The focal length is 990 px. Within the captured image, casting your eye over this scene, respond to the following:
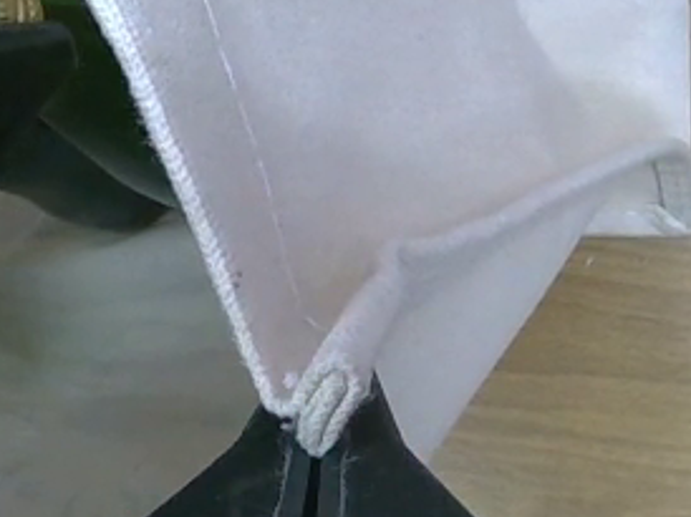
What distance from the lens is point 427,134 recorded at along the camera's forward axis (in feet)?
0.572

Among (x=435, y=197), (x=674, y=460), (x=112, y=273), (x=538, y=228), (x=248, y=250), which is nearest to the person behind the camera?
(x=248, y=250)

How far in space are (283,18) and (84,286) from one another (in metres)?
0.280

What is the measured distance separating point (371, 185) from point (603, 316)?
206 mm

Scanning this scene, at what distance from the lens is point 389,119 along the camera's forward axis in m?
0.166

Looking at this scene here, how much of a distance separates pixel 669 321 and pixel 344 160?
0.710ft

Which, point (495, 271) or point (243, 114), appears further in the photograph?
point (495, 271)

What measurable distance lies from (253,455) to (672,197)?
0.250 metres

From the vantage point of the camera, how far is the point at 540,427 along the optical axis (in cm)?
34.8

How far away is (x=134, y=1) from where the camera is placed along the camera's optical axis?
0.115 meters

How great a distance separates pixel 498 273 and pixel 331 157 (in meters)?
0.048

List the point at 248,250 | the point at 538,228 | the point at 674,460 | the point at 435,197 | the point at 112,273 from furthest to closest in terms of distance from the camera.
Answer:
the point at 112,273 → the point at 674,460 → the point at 538,228 → the point at 435,197 → the point at 248,250

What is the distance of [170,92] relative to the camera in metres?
0.117

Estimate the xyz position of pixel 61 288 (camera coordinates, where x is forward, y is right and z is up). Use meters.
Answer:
(0.408, -0.116, -0.012)

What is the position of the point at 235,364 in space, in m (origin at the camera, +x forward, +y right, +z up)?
(0.385, -0.042, -0.041)

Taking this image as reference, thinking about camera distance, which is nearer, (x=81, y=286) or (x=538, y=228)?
(x=538, y=228)

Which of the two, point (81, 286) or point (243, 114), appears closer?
point (243, 114)

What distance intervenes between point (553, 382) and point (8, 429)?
0.748 feet

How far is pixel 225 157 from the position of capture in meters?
0.124

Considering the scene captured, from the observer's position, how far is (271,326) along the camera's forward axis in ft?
0.401

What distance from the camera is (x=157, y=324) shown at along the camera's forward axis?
0.394 m

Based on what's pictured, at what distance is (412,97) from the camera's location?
17.3cm

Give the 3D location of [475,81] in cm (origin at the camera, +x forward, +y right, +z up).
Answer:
(19.2, 2.5, 3.4)
